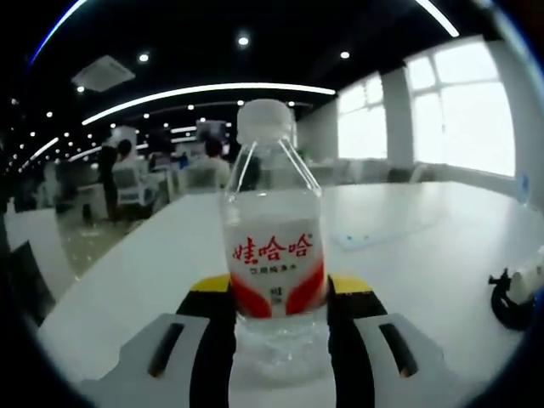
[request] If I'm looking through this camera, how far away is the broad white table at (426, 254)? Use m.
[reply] roughly 0.215 m
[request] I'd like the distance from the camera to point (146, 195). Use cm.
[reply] roughly 203.8 cm
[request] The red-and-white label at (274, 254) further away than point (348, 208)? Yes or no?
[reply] no
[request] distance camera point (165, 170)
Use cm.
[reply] roughly 276.6 cm
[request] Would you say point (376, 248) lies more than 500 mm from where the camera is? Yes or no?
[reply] no
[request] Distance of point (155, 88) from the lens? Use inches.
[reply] roughly 104.8 in
